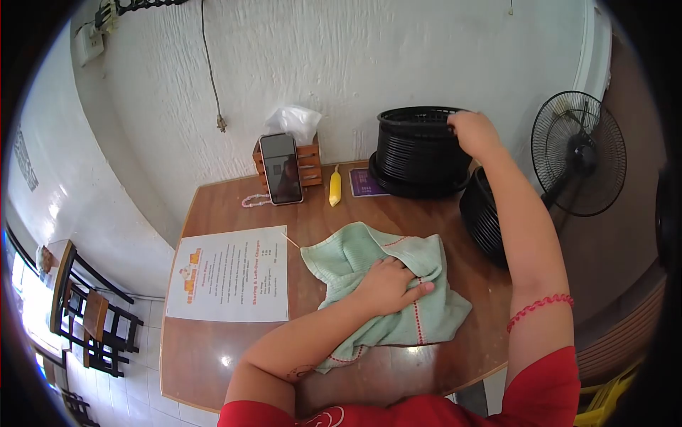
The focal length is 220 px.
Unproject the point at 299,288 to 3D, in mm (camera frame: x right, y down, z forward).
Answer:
(-76, 130, 379)

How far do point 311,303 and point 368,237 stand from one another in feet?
0.565

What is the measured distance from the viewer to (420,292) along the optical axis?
30.1 centimetres

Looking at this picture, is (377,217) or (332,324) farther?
(377,217)

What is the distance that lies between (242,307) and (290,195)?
266 millimetres

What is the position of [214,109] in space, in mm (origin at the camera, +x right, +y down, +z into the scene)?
(-292, -250, 397)

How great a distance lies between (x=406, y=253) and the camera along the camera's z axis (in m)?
0.337

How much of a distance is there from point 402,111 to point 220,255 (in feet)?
1.678

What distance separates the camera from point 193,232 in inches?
18.19

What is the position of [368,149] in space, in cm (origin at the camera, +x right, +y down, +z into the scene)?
(7.8, -18.9, 58.7)

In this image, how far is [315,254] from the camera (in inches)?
16.16

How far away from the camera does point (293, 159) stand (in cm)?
45.1

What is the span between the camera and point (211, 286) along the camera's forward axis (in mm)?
375

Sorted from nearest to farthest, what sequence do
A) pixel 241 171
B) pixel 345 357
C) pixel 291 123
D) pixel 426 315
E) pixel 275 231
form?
pixel 345 357 < pixel 426 315 < pixel 291 123 < pixel 275 231 < pixel 241 171

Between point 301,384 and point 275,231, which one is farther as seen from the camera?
point 275,231

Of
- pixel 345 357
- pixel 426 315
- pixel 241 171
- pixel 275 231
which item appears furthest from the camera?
pixel 241 171

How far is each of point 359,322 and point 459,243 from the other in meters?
0.275

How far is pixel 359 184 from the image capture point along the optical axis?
0.535m

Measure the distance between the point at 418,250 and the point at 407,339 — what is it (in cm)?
14.3

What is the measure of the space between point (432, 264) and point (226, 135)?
53.9 cm

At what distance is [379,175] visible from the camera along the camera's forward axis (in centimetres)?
50.0

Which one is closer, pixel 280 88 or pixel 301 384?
pixel 301 384

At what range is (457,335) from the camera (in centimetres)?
30.0
